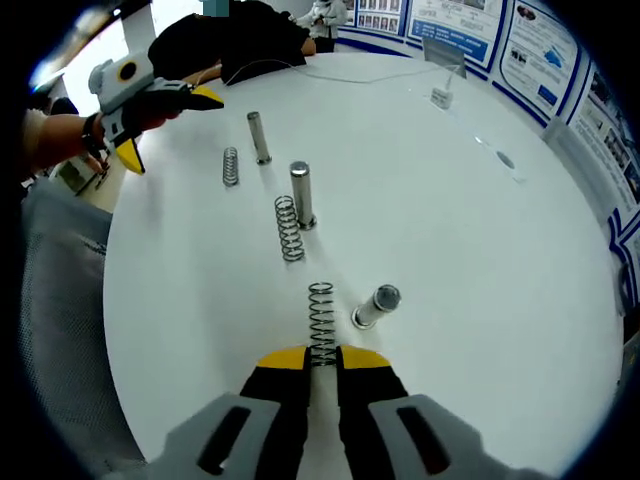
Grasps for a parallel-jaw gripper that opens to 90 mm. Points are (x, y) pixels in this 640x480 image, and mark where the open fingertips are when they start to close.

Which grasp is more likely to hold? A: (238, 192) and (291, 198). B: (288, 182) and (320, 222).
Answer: B

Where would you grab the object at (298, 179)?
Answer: [[273, 198], [334, 202]]

